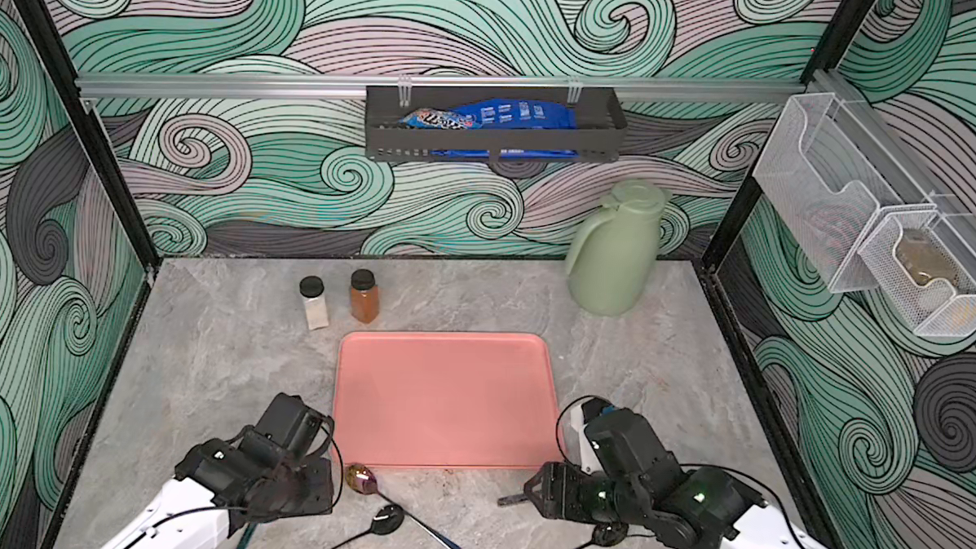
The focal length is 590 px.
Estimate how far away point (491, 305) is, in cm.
116.1
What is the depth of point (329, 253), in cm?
126.5
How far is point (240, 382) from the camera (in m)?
1.05
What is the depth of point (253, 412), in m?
1.01
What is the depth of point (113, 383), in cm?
106.3
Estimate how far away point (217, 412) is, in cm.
100.2
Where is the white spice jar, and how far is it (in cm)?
(311, 286), 105.9 cm
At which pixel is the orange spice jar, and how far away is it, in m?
(364, 292), 1.069 m
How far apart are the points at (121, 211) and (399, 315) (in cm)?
57.8
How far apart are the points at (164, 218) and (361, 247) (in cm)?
40.2
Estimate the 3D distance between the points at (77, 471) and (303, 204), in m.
0.62
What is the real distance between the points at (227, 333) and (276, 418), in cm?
52.9
